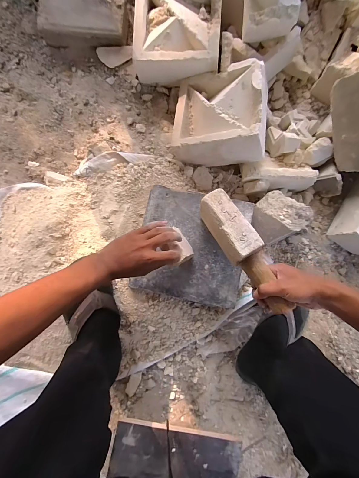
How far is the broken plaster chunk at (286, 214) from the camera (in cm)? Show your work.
Edge pixels: (262, 239), (309, 206)
Physical span ≈ 13.8 cm
Span in pixels = √((309 - 262)² + (239 - 206)²) = 57 px
Focal length ≈ 230 px
Distance = focal length × physical span / span in pixels = 230 × 13.8 / 57 = 55.7 cm
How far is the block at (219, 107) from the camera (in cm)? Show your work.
Edge pixels: (231, 64), (231, 165)
Physical span ≈ 24.5 cm
Span in pixels = 165 - 64 = 101 px
Distance = focal length × physical span / span in pixels = 230 × 24.5 / 101 = 55.8 cm
